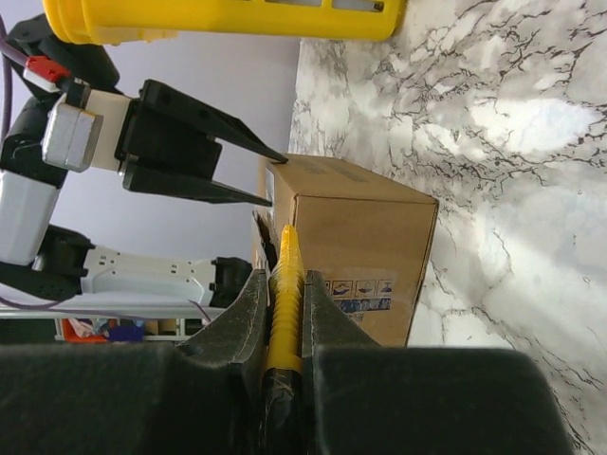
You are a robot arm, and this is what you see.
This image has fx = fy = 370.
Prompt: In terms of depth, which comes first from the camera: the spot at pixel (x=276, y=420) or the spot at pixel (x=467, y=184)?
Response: The spot at pixel (x=276, y=420).

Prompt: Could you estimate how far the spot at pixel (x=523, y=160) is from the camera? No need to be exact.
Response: 17 centimeters.

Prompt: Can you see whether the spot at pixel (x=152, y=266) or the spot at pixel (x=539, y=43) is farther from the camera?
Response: The spot at pixel (x=152, y=266).

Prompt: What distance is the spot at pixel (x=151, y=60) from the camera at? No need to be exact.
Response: 74 centimeters.

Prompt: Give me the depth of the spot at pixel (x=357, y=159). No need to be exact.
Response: 39 centimeters.

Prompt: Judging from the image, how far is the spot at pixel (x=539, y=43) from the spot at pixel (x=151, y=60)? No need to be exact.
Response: 75 centimeters.

